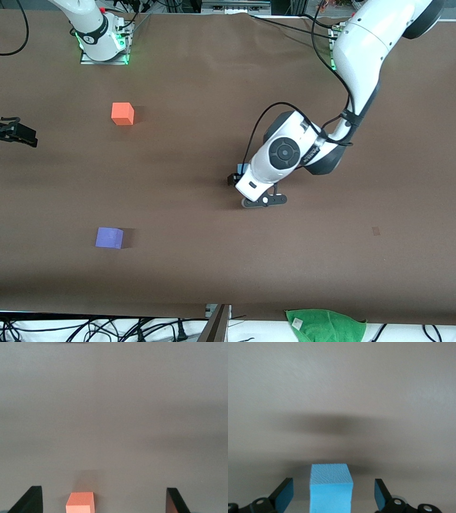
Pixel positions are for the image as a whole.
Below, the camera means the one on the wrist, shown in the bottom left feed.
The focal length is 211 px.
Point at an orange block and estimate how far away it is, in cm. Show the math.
Pixel: (79, 508)
Edge pixels: (65, 510), (94, 510)
Apparent size = 94 - 65 = 29 px
True size ≈ 7.5 cm
Distance from the camera = focal length · true size / apparent size = 211 · 7.5 / 29 = 54.6 cm
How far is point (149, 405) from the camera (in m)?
0.511
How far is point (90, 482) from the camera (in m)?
0.559
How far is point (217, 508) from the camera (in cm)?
57.5
